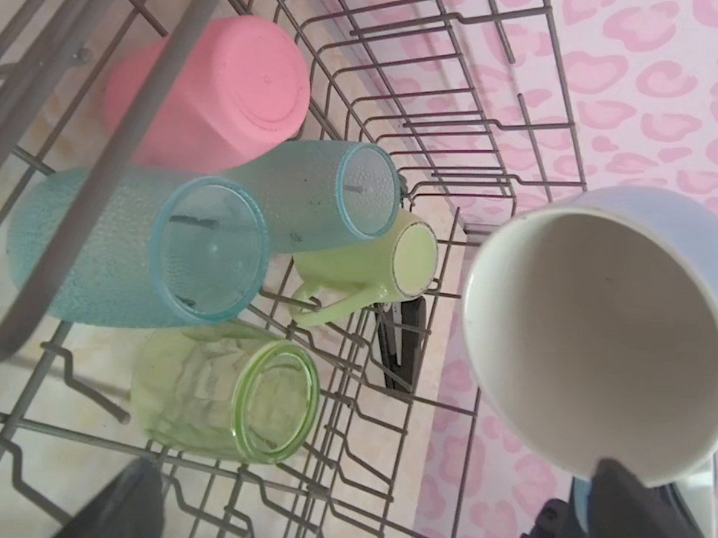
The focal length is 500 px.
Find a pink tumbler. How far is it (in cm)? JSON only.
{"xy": [237, 102], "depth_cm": 23.2}
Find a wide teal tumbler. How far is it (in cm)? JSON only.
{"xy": [322, 186], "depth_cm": 30.0}
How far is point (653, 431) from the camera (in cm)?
16.8
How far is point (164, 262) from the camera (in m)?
0.19
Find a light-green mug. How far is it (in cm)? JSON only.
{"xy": [382, 269], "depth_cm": 36.4}
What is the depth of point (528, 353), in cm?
18.9
